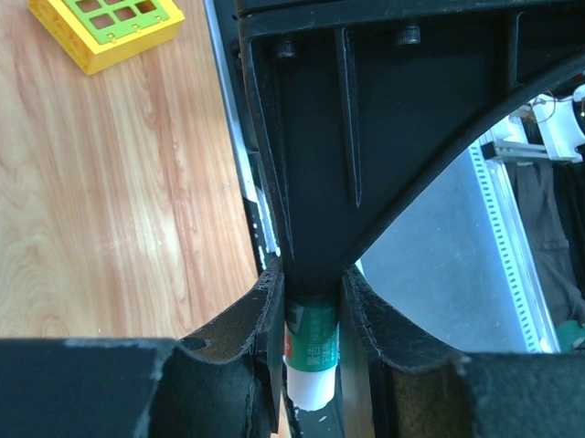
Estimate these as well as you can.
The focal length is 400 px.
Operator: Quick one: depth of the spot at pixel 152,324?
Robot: 312 mm
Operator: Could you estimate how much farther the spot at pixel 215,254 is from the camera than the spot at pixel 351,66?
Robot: 262 mm
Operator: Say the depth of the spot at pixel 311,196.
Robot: 114 mm
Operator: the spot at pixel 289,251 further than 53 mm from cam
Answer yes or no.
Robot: Yes
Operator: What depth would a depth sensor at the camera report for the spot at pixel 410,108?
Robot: 99 mm
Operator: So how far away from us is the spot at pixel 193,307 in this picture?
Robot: 333 mm
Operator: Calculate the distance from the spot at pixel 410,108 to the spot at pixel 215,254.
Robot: 283 mm
